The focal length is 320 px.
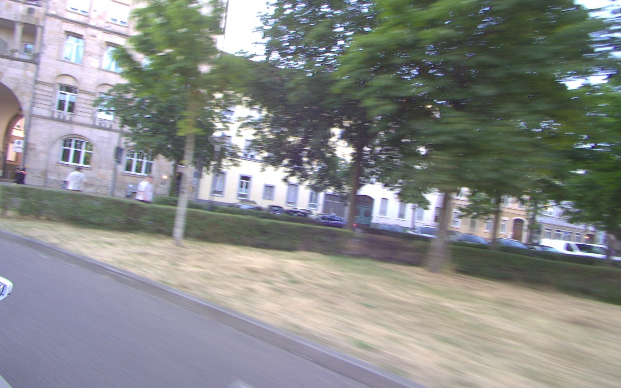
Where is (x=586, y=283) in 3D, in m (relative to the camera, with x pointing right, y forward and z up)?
(6.69, 7.76, -1.89)

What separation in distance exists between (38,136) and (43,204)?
948 inches

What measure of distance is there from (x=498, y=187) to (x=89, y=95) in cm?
3157

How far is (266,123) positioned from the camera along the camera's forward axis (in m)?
12.7

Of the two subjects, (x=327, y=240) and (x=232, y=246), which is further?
(x=327, y=240)

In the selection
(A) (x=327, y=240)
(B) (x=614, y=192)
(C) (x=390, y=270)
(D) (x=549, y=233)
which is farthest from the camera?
(D) (x=549, y=233)

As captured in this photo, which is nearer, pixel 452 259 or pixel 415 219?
pixel 452 259

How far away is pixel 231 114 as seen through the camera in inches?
275

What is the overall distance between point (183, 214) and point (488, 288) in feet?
22.6

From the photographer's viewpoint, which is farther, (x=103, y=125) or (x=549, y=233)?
(x=549, y=233)

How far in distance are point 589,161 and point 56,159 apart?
1406 inches

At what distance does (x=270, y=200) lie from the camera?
106 ft

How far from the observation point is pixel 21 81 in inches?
1013

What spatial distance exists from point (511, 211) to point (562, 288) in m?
40.5

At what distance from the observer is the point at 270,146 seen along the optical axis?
15262mm

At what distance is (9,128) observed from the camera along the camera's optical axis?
34.6 meters

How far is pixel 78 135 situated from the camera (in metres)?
26.8

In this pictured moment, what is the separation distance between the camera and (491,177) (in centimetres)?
615

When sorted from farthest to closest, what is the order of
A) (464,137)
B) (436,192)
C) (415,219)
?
(415,219), (436,192), (464,137)

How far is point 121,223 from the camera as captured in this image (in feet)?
27.0

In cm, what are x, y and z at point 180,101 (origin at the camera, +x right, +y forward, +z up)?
(-283, 686, 209)

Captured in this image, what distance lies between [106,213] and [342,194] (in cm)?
2293

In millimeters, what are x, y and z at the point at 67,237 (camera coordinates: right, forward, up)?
(-5016, 6539, -684)
